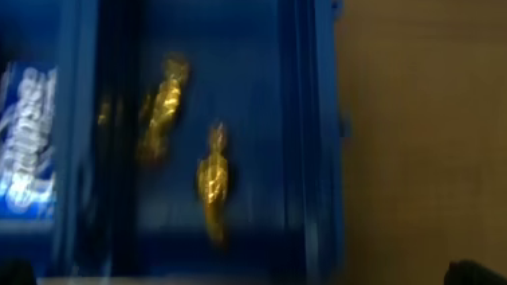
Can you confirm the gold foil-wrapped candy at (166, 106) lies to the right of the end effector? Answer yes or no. No.
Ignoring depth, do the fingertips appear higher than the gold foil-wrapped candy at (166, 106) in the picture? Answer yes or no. No.
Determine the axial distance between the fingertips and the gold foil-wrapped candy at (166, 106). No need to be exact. Approximately 14cm.
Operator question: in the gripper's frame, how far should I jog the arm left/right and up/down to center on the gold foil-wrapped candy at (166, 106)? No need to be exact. Left 4cm / down 3cm.
